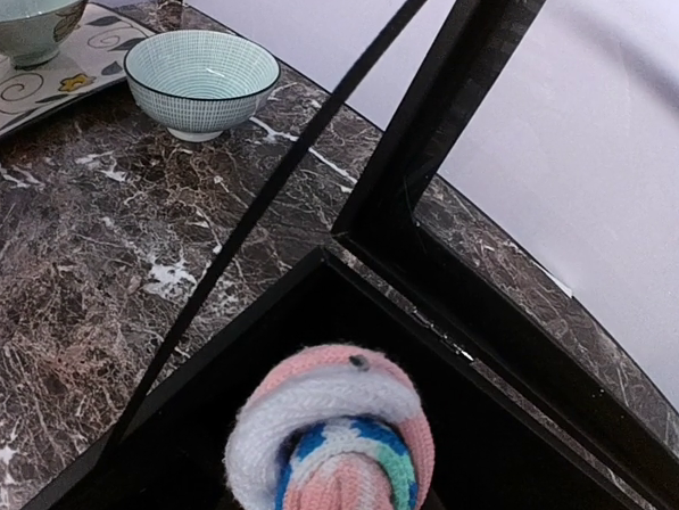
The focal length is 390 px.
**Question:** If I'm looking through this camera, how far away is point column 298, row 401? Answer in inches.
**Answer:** Maybe 2.7 in.

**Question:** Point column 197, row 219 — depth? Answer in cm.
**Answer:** Estimated at 23.1 cm.

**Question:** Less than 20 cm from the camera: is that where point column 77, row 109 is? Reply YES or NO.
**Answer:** NO

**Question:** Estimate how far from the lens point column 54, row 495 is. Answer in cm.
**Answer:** About 6.9 cm.

